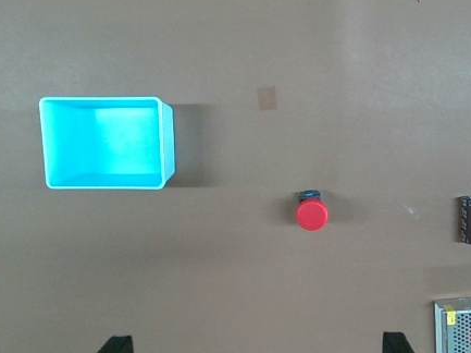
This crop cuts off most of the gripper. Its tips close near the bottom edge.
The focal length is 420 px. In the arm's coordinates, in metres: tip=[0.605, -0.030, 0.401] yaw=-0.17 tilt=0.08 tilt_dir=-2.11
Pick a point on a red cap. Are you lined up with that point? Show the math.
Red cap: pixel (311, 212)
Spot straight below the gripper: (288, 181)
Offset right in the image ≈ 0.029 m
Offset up in the image ≈ -0.026 m
Image right, in the arm's axes = (cos(yaw), sin(yaw)) = (cos(-0.17), sin(-0.17)) = (0.986, -0.169)
Image up, in the arm's axes = (-sin(yaw), cos(yaw)) = (0.169, 0.986)
Move = offset right × image right + offset up × image up = 0.029 × (0.986, -0.169) + (-0.026) × (0.169, 0.986) = (0.024, -0.031) m
New position = tip + move = (0.605, -0.030) + (0.024, -0.031) = (0.629, -0.061) m
Distance to move = √(0.024² + (-0.031)²) = 0.039 m
Lined up (within 0.02 m)? 0.039 ≥ 0.02, so no
